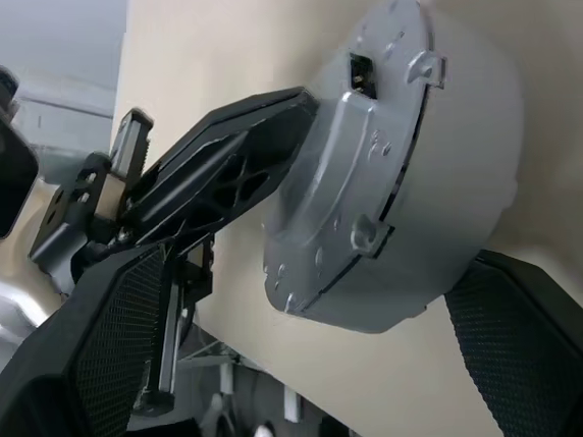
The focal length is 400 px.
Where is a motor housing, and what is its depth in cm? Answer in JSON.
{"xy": [460, 171], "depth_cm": 7.5}
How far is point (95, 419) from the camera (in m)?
0.06
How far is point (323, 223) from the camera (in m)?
0.09
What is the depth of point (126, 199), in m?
0.14
